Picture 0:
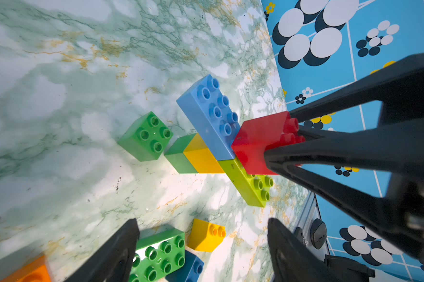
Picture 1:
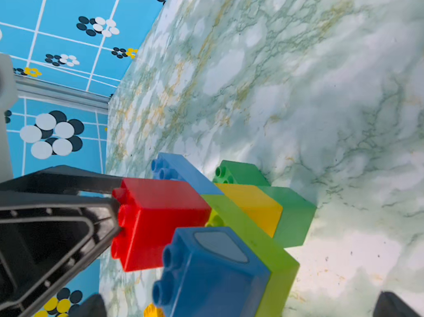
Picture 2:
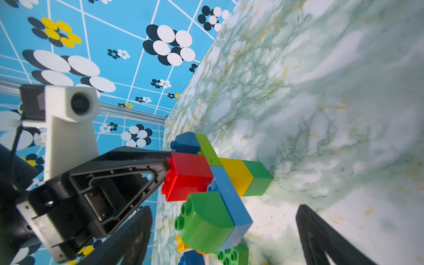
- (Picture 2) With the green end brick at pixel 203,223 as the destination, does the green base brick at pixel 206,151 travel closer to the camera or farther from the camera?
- closer
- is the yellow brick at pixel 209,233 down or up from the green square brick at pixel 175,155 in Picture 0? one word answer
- down
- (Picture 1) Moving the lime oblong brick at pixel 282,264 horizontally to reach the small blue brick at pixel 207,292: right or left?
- left
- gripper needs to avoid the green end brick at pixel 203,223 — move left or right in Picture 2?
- right
